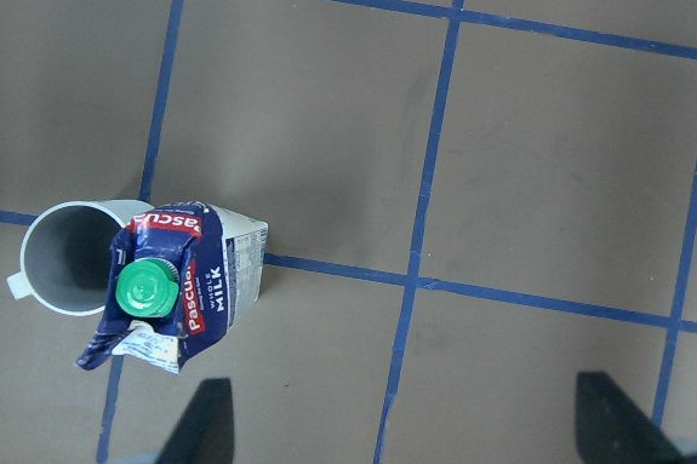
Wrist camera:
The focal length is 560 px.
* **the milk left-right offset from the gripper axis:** left: 0.11 m
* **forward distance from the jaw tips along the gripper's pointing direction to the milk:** 0.13 m
